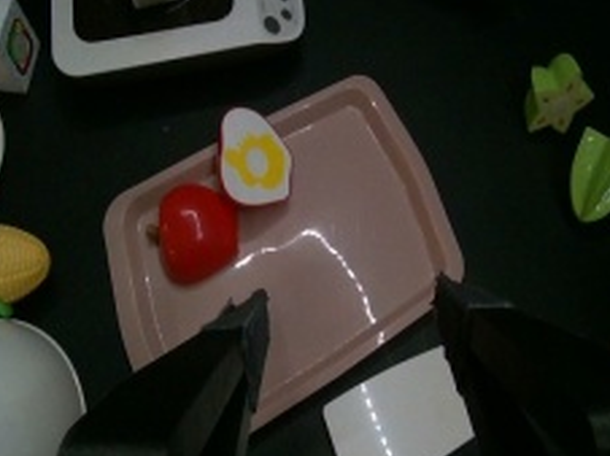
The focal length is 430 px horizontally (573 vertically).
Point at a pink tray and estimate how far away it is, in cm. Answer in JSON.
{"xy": [349, 195], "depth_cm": 32.9}
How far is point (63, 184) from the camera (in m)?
0.311
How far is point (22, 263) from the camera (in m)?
0.261
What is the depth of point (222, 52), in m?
0.320
